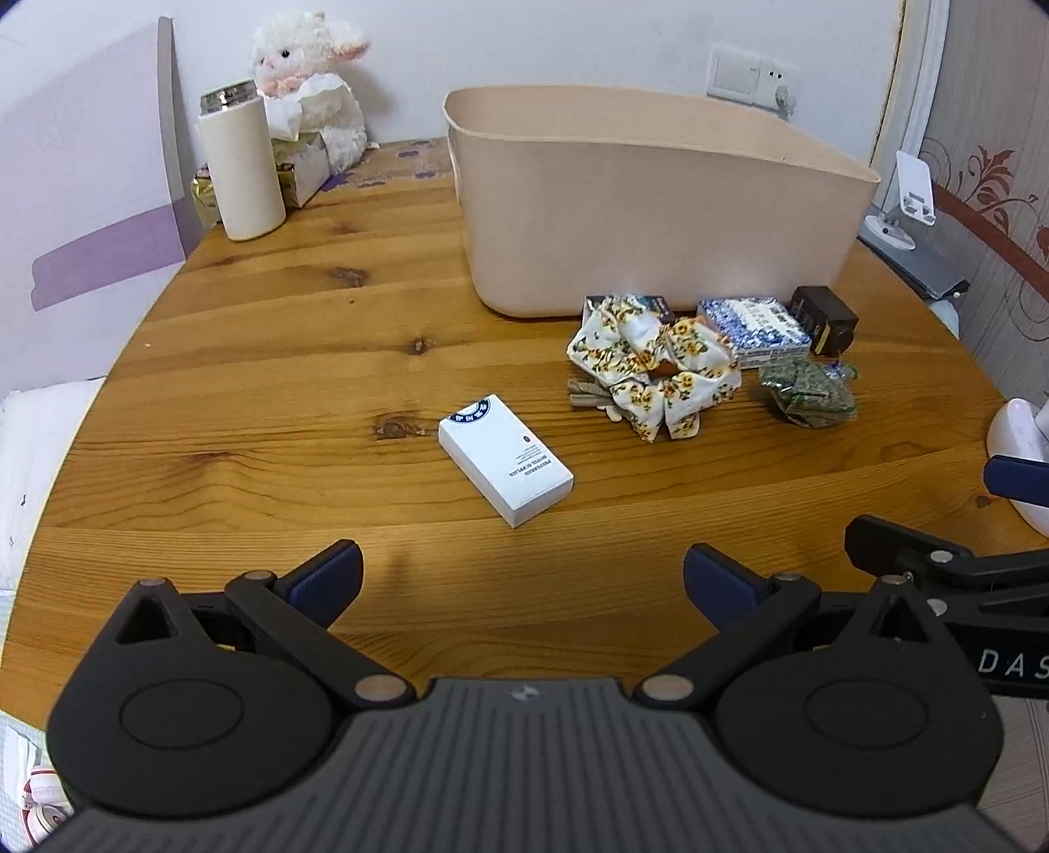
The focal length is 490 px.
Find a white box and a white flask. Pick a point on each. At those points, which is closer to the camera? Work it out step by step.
White box: pixel (486, 439), depth ≈ 21.3 cm
White flask: pixel (231, 125), depth ≈ 30.3 cm
Depths: 21.3 < 30.3
Closer: white box
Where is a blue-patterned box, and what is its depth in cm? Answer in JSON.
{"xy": [759, 324], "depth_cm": 26.9}
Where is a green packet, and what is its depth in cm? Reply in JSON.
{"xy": [810, 392], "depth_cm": 22.4}
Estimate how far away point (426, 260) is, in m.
0.350
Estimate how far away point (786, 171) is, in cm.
21.8
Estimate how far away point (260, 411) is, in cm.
24.4
